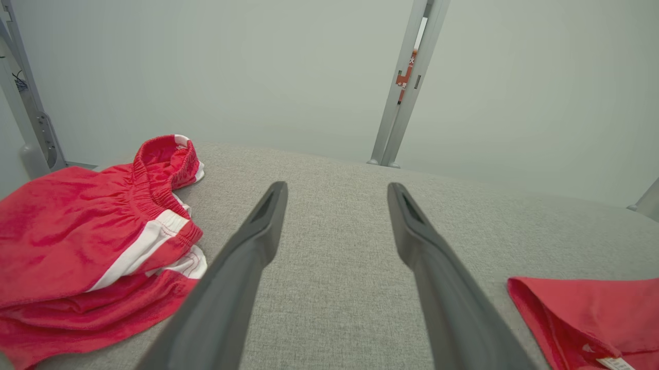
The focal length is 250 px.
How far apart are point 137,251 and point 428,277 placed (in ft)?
0.63

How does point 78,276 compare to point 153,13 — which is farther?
point 153,13

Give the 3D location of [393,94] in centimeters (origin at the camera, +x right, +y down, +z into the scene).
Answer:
(17.2, -22.0, 67.2)

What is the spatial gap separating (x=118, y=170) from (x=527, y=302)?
0.43 meters

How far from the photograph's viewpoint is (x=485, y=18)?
577mm

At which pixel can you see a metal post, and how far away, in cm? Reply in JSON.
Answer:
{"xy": [406, 82], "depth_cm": 65.8}

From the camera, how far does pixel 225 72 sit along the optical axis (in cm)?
64.6

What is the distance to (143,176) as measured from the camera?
25.8 cm

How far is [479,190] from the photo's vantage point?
1.415 ft

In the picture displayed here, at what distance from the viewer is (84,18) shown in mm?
579

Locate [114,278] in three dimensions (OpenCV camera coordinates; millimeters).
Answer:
(-140, 66, 158)

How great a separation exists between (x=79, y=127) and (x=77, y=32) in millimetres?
273

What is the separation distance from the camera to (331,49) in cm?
61.7

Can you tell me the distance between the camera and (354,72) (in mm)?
645

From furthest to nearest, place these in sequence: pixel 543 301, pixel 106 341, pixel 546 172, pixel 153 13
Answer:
pixel 546 172 > pixel 153 13 > pixel 543 301 > pixel 106 341

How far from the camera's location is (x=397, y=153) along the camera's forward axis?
0.76m

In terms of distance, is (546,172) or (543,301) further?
(546,172)

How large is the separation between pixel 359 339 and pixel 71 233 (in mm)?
228
